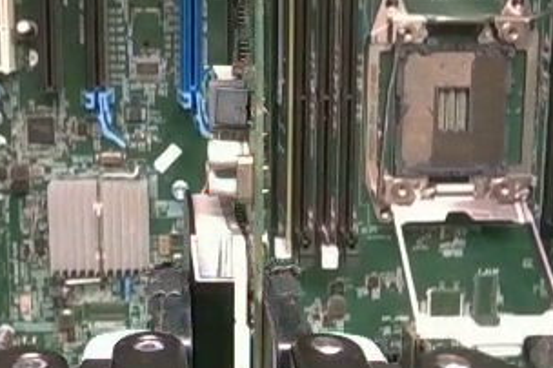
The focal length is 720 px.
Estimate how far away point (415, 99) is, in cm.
31.7
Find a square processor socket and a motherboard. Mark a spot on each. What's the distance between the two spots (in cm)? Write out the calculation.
Square processor socket: pixel (452, 95), depth ≈ 31.8 cm
Motherboard: pixel (392, 44), depth ≈ 31.5 cm
Gap in the image plane ≈ 3.6 cm
Depth gap = 31.8 - 31.5 = 0.3 cm
Total distance = √(gap in the image plane² + depth gap²) = √(3.6² + 0.3²) = 3.6 cm
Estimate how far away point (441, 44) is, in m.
0.315
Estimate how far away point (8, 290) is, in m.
0.327
